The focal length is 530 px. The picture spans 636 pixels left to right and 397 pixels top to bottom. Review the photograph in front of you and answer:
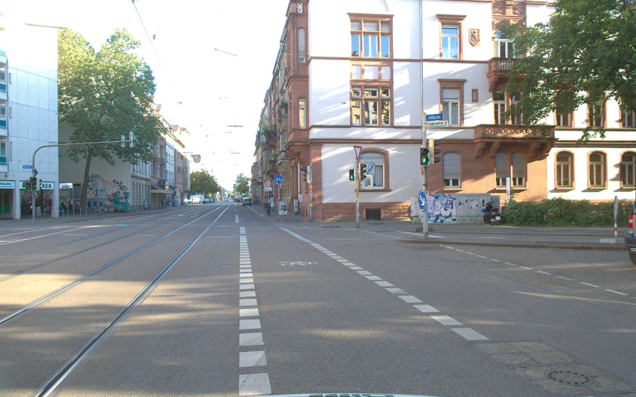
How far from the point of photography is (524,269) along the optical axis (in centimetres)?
1124

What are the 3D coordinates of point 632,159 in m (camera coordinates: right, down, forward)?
(21.27, -2.33, 36.78)

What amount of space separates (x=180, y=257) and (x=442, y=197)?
60.5 ft

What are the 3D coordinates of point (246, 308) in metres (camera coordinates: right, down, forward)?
(-1.05, 1.47, 7.28)

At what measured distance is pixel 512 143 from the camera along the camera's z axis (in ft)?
114

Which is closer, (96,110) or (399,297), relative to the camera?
(399,297)

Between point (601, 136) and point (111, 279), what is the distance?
3010cm

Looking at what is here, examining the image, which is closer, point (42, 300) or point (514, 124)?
point (42, 300)

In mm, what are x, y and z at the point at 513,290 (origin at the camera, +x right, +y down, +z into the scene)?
(3094, 1489, 8708)

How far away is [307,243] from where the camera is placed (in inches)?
676

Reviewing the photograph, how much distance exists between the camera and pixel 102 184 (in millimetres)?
64905

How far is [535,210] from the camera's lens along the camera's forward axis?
27164 mm

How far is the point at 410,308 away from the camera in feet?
24.0

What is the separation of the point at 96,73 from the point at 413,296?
176 feet

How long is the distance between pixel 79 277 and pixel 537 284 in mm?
8792

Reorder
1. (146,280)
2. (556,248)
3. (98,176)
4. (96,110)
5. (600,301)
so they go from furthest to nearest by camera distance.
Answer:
1. (98,176)
2. (96,110)
3. (556,248)
4. (146,280)
5. (600,301)

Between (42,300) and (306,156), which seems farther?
(306,156)

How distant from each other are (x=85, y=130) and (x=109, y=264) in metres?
45.2

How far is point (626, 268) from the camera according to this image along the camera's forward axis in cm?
1145

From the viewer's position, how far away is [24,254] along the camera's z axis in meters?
15.7

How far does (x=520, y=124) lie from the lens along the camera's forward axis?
111 feet

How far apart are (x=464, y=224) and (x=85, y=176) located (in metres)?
45.2

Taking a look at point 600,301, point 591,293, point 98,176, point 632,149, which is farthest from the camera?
point 98,176
